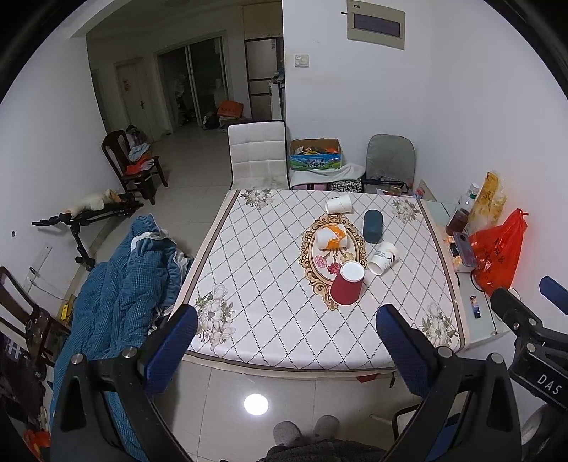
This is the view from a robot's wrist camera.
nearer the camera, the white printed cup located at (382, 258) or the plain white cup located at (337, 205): white printed cup
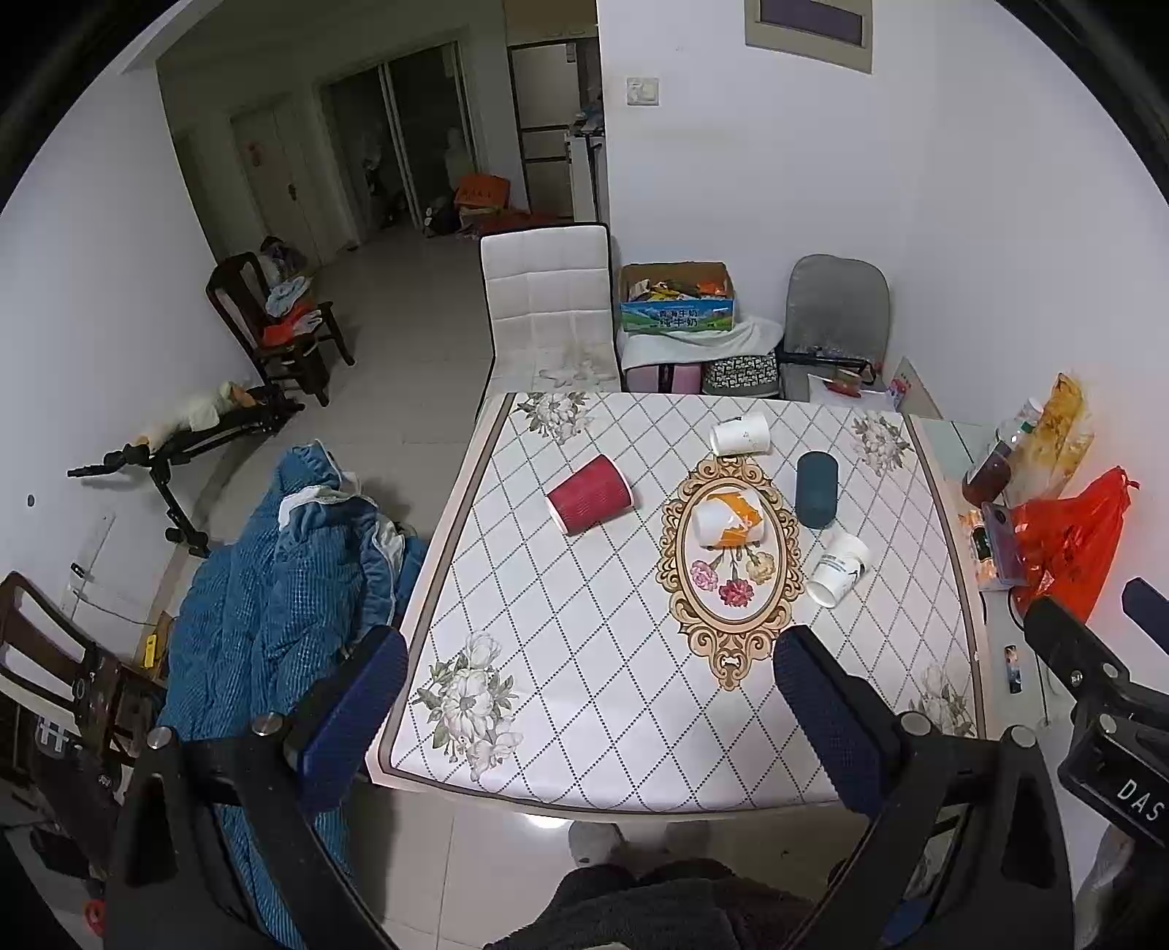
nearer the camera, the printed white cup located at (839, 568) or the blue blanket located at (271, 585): printed white cup
